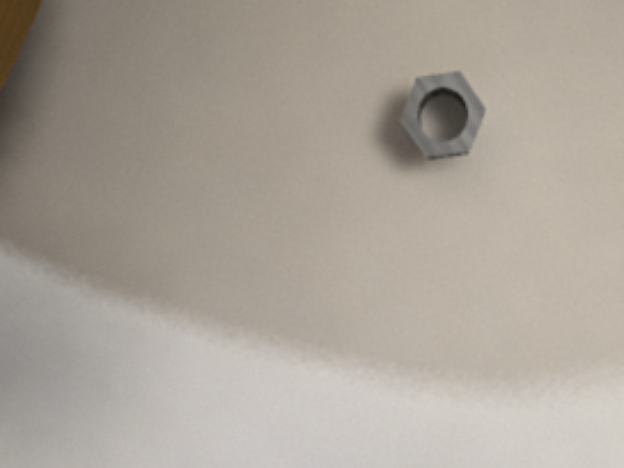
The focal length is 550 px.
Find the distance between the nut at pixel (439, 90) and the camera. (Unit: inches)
~3.9in
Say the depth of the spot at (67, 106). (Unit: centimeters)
~12.2cm
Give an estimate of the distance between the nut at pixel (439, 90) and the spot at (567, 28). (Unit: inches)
~1.0in
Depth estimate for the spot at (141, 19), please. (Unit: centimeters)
~11.7cm
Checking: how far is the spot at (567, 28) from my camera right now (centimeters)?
~9.7cm
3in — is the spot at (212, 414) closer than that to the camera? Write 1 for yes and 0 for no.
0
